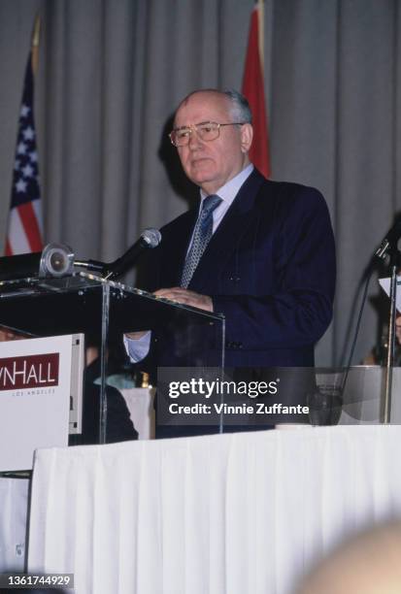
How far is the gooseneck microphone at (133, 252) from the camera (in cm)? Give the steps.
Opposite edges: (106, 278), (159, 230)
Real size across the view: about 18.7 cm
Size in pixels = sqrt((159 - 106)^2 + (278 - 230)^2) = 72 px
Focal length: about 1830 px
Depth = focal length * real size / size in pixels = 1830 * 18.7 / 72 = 475.3 cm
